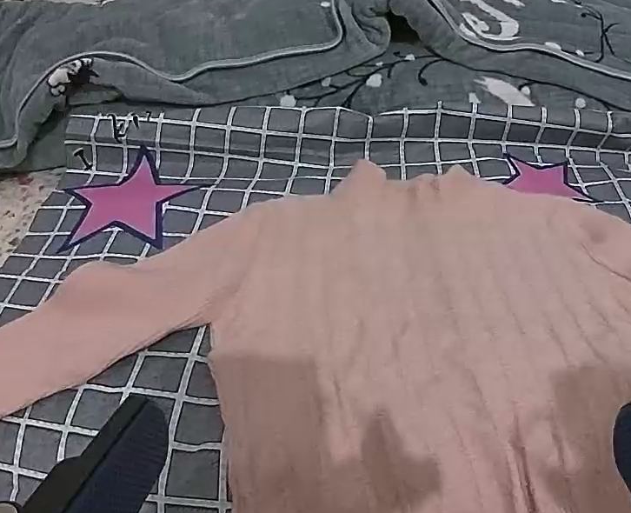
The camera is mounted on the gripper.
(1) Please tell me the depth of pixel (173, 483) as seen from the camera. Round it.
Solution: Roughly 0.33m.
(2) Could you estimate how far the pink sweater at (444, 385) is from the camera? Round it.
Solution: Roughly 0.35m.
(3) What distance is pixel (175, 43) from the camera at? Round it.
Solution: Roughly 0.67m.
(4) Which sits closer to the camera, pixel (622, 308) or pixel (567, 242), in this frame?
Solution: Pixel (622, 308).
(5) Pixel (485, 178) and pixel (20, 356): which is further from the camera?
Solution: Pixel (485, 178).
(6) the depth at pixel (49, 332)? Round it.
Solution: Roughly 0.41m.
